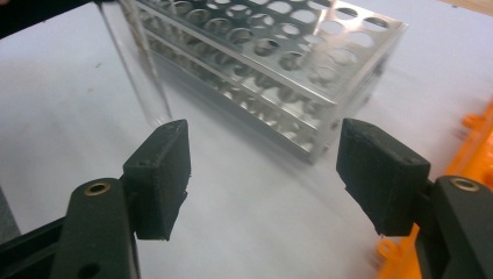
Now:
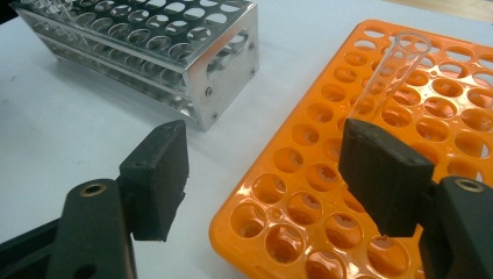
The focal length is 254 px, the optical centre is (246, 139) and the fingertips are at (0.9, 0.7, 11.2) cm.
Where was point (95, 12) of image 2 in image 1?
[209, 9]
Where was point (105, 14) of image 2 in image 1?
[220, 14]
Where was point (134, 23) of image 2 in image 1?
[257, 30]
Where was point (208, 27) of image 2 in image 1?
[351, 49]
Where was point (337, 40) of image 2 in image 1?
[468, 71]
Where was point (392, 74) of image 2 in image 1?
out of view
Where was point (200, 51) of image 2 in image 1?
[350, 81]
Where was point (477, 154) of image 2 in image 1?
out of view
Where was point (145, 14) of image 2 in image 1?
[269, 21]
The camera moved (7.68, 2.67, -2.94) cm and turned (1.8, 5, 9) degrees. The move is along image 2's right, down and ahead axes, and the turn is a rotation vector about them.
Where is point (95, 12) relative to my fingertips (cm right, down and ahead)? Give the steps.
Same point in image 1: (209, 9)
Lens distortion: small
Without the rotation = (209, 9) rotated by (-1.8, -5, -9) degrees = (167, 26)
Parallax in x = 167 - 95 = 72 px
Pixels from centre = 167 - 246 = -79 px
Depth = (focal length · move right - pixels from centre · move ahead) / parallax = (254 · 7.68 - (-79) · (-2.94)) / 72 = (1950.72 - 232.26) / 72 = 1718.46 / 72 = 23.9 cm
Right of the camera ≈ -14.3 cm
Down from the camera ≈ -12.1 cm
Offset = (right, down, depth) - fingertips = (-14.3, -12.1, 23.9) - (0.9, 0.7, 11.2) = (-15.2, -12.8, 12.7) cm
Would the fingertips close on that exact spot? no
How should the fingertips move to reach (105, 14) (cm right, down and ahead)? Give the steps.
Same point in image 1: (220, 14)
Lens distortion: small
Without the rotation = (220, 14) rotated by (-1.8, -5, -9) degrees = (179, 29)
Parallax in x = 179 - 105 = 74 px
Pixels from centre = 179 - 246 = -67 px
Depth = (focal length · move right - pixels from centre · move ahead) / parallax = (254 · 7.68 - (-67) · (-2.94)) / 74 = (1950.72 - 196.98) / 74 = 1753.74 / 74 = 23.7 cm
Right of the camera ≈ -13.4 cm
Down from the camera ≈ -11.7 cm
Offset = (right, down, depth) - fingertips = (-13.4, -11.7, 23.7) - (0.9, 0.7, 11.2) = (-14.3, -12.4, 12.5) cm
Would the fingertips close on that exact spot? no
